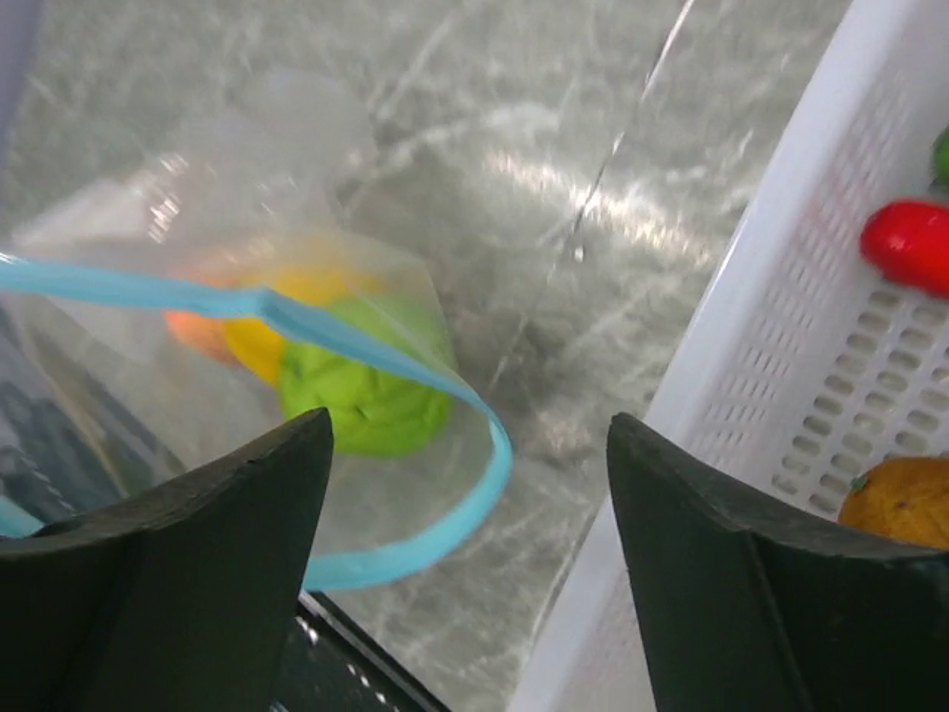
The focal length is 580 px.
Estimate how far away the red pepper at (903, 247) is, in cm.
20.9
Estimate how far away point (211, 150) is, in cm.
39.8
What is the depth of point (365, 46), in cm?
34.4
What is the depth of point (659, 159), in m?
0.275
